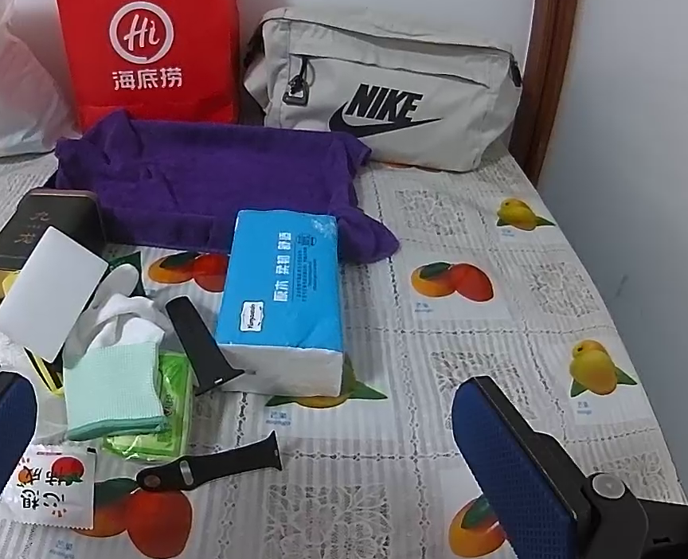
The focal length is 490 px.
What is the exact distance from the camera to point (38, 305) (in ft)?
0.902

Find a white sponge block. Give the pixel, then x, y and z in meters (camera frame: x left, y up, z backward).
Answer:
(51, 293), at (0.190, -0.012, -0.280)

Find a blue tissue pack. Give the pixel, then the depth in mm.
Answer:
(282, 293), 350 mm

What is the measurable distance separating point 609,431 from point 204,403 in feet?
1.070

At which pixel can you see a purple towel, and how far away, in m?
(220, 181), 0.552 m

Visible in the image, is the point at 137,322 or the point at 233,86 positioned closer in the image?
the point at 137,322

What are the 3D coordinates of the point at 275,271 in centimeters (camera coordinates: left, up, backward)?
(5.2, 0.6, -36.6)

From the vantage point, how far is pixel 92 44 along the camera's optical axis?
0.521 meters

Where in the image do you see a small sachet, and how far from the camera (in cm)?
(56, 487), 26.3 cm

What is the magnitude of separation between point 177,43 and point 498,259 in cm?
46.3

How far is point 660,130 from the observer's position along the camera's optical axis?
0.514 m

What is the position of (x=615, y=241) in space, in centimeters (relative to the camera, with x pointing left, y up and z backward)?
(-39.8, 4.5, -63.5)

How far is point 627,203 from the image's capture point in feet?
1.976

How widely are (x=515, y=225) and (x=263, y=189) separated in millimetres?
299

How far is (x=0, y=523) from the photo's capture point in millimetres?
234

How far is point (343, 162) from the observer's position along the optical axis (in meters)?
0.561

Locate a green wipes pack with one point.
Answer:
(163, 412)

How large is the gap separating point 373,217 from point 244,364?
260mm

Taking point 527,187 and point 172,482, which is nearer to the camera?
point 172,482

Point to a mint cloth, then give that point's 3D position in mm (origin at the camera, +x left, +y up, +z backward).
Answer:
(111,388), at (145, -73, -284)

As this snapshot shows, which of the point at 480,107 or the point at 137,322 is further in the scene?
the point at 480,107

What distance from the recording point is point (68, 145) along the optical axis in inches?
20.06

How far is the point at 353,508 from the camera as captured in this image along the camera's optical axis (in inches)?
11.60
